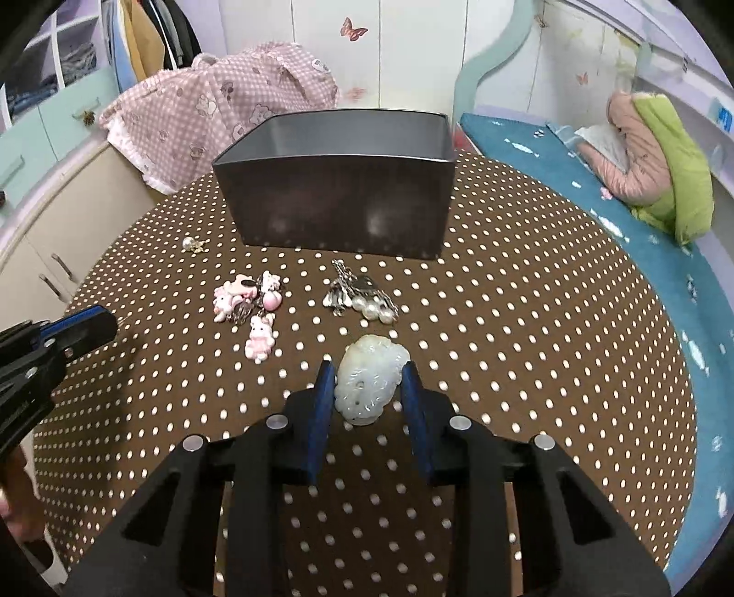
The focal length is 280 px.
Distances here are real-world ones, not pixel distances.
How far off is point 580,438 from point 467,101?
4.889 ft

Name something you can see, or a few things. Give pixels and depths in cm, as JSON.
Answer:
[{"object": "pale jade pendant", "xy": [370, 377], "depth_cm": 11.4}, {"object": "dark metal box", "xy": [334, 193], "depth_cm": 14.7}]

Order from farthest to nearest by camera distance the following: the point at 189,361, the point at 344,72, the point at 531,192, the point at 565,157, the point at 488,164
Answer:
the point at 344,72 → the point at 565,157 → the point at 488,164 → the point at 531,192 → the point at 189,361

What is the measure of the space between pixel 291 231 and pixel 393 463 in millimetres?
146

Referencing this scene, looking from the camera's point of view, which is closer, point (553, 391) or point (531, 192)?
point (553, 391)

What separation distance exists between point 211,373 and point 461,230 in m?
0.186

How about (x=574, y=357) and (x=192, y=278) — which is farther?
(x=192, y=278)

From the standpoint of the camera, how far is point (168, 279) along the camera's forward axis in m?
0.177

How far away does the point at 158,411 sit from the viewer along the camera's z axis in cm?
11.7

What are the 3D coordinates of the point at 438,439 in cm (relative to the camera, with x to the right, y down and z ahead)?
(1.9, 3.8, 6.7)

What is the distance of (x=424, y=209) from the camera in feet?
0.478

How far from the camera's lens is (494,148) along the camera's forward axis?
0.908 m

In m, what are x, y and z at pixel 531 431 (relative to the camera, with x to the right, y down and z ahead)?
(0.078, 0.063, 0.107)

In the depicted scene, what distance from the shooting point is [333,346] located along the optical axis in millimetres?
142

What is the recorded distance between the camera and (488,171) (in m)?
0.246

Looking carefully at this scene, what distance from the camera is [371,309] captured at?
149 mm

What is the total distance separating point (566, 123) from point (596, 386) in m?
1.728

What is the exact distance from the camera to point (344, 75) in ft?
3.419
